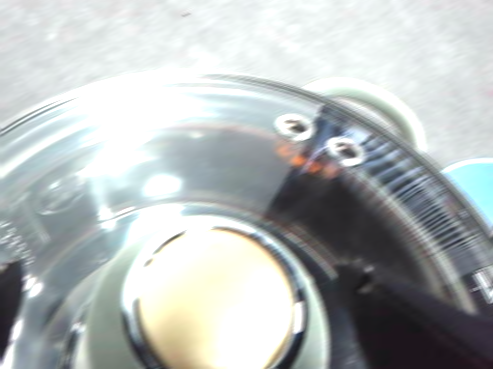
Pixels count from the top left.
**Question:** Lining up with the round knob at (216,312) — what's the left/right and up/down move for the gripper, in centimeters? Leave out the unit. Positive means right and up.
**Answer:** [0.8, 0.0]

